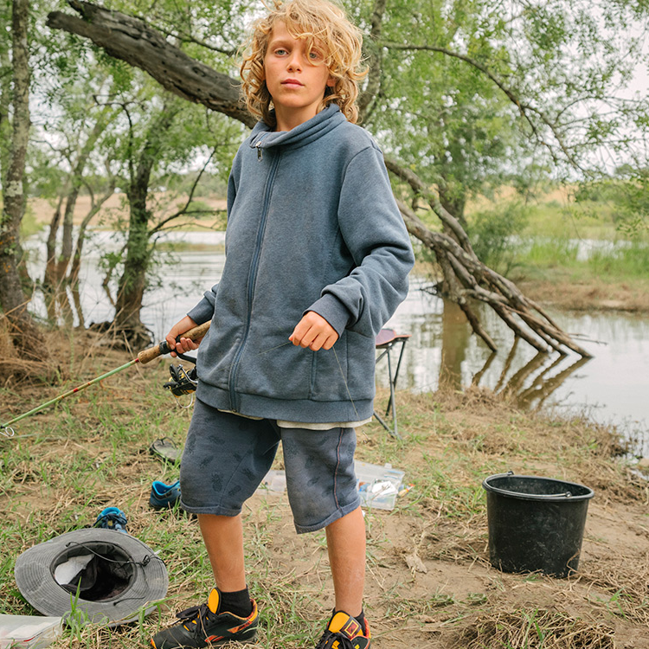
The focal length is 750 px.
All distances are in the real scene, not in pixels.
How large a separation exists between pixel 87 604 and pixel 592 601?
1.66m

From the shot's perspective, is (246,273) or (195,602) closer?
(246,273)

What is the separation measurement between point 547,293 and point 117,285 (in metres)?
10.0

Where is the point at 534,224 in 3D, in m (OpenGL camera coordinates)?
(5.45, 2.61, -19.75)

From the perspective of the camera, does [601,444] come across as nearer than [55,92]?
Yes

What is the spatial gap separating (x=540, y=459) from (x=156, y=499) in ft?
8.23

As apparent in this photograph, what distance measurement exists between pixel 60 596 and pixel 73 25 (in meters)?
5.08

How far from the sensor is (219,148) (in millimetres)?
9416

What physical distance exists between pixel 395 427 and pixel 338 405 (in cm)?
296

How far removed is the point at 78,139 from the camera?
1070 cm

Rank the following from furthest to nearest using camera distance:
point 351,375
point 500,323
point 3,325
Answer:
1. point 500,323
2. point 3,325
3. point 351,375

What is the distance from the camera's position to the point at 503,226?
698 inches

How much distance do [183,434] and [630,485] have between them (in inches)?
102

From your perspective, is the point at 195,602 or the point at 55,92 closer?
the point at 195,602

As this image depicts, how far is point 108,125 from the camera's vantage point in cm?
1008

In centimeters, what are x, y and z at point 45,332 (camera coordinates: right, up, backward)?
(-221, -6, -590)

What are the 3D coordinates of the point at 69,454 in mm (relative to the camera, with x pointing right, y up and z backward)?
(-1310, -667, -3860)

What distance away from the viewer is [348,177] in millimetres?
1919

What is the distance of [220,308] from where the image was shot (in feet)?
6.58

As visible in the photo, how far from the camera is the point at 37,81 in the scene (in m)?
7.53

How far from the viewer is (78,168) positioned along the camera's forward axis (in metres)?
10.4

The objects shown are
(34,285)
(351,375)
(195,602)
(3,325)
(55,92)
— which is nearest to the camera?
(351,375)

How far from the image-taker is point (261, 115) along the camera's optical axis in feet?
7.21
